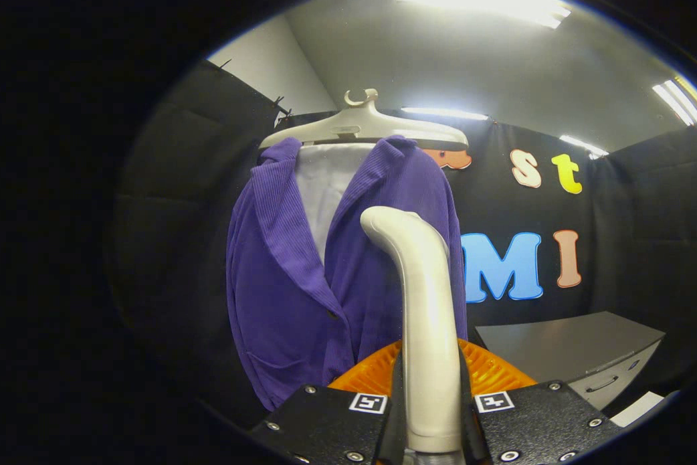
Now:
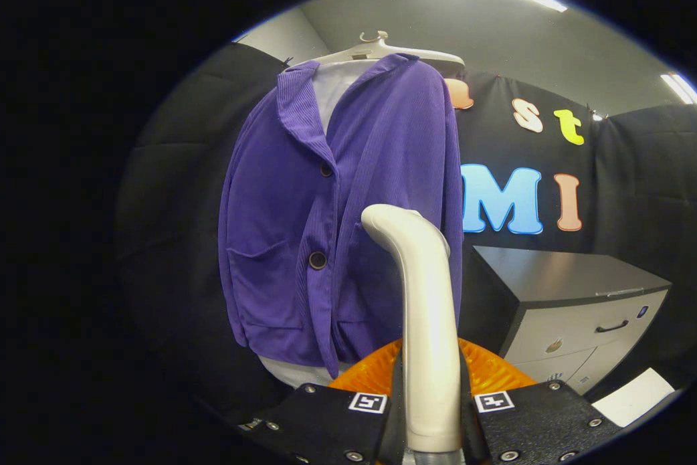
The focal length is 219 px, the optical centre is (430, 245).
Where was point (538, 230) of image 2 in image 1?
[538, 294]
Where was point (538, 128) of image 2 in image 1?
[537, 183]
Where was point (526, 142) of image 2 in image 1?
[525, 200]
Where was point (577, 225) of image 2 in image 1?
[576, 279]
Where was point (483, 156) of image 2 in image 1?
[482, 222]
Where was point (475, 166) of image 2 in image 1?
[475, 235]
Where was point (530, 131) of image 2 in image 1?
[529, 187]
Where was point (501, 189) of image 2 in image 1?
[501, 257]
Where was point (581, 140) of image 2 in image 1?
[579, 188]
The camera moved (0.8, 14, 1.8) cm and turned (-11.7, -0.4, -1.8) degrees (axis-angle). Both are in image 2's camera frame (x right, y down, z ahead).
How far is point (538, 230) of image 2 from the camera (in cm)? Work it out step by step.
Same point in image 1: (538, 294)
Lens distortion: too large to triangulate
Depth ≈ 84.3 cm
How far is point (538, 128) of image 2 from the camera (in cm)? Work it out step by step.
Same point in image 1: (537, 183)
Lens distortion: too large to triangulate
Depth ≈ 80.4 cm
